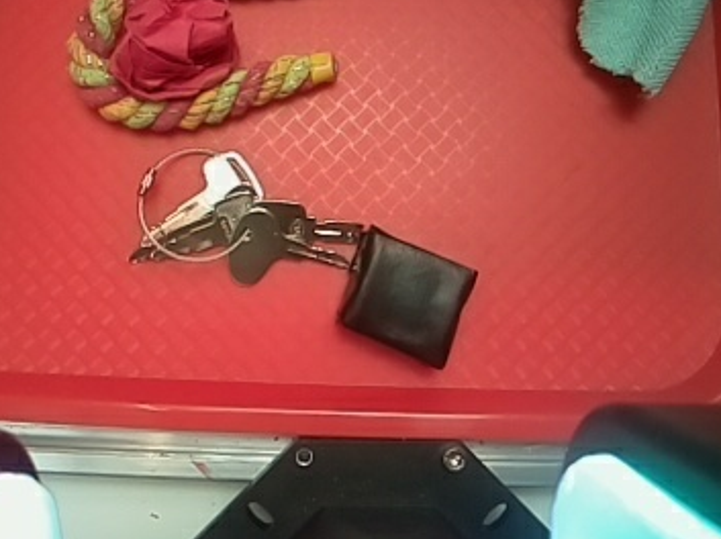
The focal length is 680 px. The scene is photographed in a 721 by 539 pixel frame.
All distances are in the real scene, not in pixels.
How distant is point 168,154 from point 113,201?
1.24 inches

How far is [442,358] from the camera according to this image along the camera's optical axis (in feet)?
0.910

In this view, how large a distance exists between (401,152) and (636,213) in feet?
0.342

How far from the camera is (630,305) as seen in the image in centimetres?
29.7

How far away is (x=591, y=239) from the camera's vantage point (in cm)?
29.7

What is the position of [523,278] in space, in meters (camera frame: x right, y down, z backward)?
(0.069, 0.004, -0.293)

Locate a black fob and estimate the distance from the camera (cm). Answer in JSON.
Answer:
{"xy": [407, 295], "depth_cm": 27.3}

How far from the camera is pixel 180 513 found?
0.922ft

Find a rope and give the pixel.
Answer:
(193,94)

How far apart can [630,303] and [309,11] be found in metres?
0.186

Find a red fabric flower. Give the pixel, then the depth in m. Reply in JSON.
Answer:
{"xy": [172, 35], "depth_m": 0.265}

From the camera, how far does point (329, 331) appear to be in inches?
11.23

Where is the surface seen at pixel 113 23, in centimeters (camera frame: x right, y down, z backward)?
(-10.6, -10.6, -27.5)

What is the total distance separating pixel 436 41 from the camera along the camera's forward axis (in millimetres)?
295

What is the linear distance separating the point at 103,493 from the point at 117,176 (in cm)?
13.6

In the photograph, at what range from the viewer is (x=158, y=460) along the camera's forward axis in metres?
0.281

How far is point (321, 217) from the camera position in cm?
28.6
